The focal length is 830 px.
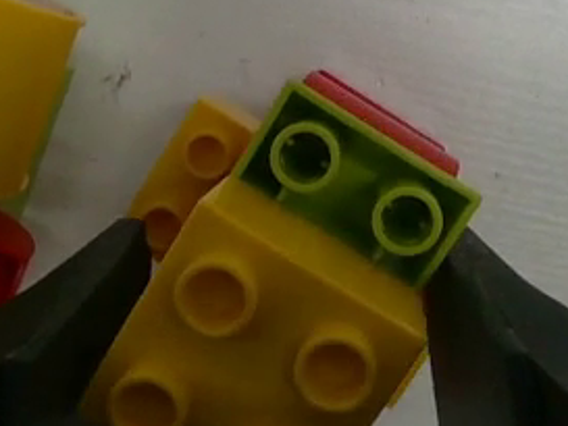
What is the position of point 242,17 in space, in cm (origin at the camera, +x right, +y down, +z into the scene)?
(-1.0, -4.5, 18.6)

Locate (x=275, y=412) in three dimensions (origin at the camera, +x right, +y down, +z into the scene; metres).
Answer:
(-0.001, 0.024, 0.104)

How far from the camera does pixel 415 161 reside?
11.3cm

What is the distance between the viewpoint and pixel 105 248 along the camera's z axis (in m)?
0.129

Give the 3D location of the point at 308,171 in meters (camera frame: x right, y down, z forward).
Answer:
(0.004, -0.006, 0.116)

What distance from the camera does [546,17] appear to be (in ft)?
0.593

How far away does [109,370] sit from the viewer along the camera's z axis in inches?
4.12

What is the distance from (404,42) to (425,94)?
13 mm

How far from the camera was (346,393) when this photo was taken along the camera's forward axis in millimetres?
101

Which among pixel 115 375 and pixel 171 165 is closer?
pixel 115 375

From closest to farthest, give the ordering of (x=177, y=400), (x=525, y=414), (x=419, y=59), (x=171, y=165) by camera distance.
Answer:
(x=525, y=414) < (x=177, y=400) < (x=171, y=165) < (x=419, y=59)

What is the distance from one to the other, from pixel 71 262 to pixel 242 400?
3.5cm

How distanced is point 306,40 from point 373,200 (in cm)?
8.0

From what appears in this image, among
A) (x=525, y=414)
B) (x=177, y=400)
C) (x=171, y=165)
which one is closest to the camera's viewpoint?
(x=525, y=414)

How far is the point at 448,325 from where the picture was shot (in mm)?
126

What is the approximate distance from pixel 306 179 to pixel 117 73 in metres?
0.093

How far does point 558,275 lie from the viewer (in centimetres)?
19.2

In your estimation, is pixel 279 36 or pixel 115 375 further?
pixel 279 36

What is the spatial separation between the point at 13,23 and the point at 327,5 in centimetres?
8.3

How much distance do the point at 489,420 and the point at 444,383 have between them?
0.034m

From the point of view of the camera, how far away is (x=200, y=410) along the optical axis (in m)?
0.105

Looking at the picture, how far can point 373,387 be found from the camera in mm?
102
